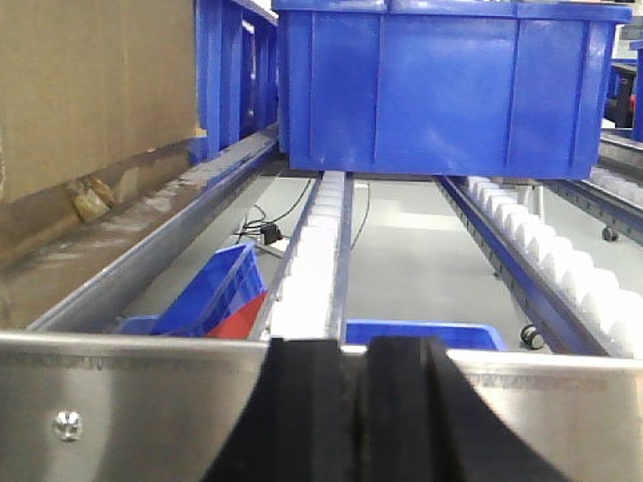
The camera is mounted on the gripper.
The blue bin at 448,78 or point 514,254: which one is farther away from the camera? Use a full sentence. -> In this photo, of the blue bin at 448,78 and point 514,254, the more distant one is the blue bin at 448,78.
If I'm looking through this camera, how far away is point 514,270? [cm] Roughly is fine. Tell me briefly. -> The z-distance from the camera to point 514,270 is 44 cm.
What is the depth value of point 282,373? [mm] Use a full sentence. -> In this image, the depth of point 282,373 is roughly 98 mm.
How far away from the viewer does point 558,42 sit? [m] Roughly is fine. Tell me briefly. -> Point 558,42 appears at a camera distance of 0.63 m.
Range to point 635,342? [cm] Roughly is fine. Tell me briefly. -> The z-distance from the camera to point 635,342 is 28 cm.
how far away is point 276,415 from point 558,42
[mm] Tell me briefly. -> Point 558,42 and point 276,415 are 627 mm apart.
